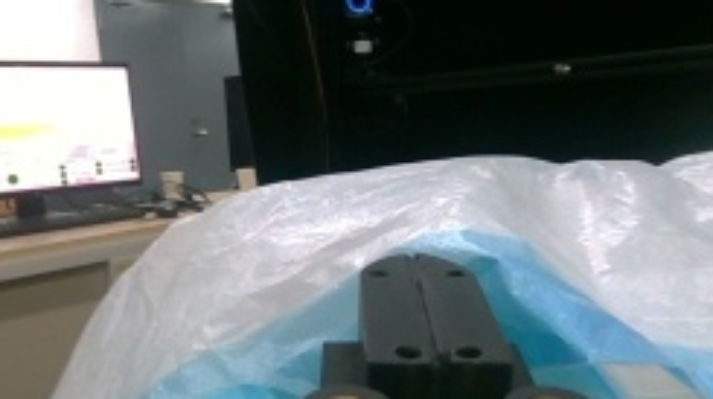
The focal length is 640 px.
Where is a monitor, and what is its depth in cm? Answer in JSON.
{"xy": [13, 132], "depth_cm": 163.2}
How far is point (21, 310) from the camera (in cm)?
137.9
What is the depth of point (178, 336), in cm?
12.5
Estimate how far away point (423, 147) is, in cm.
151.1
